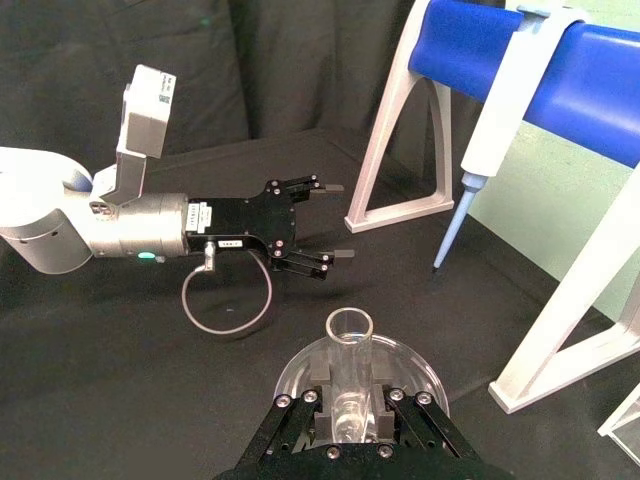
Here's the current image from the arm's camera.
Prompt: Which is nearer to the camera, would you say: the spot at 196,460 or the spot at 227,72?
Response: the spot at 196,460

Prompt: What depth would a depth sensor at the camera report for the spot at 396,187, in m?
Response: 0.621 metres

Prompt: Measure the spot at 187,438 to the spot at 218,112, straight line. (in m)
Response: 0.553 metres

